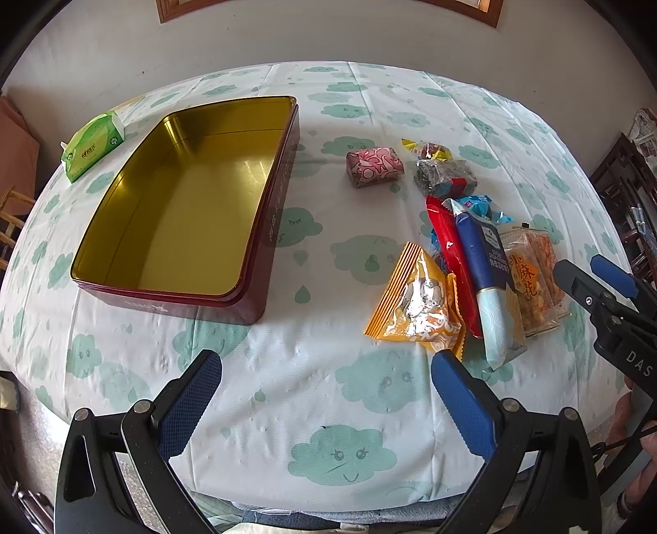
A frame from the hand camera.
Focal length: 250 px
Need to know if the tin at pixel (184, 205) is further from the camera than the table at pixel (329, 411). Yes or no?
Yes.
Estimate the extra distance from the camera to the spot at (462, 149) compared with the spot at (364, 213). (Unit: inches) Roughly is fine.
~2in.
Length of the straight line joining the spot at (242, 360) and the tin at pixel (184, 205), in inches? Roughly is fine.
~7in.
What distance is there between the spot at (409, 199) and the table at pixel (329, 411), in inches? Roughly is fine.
~8in.
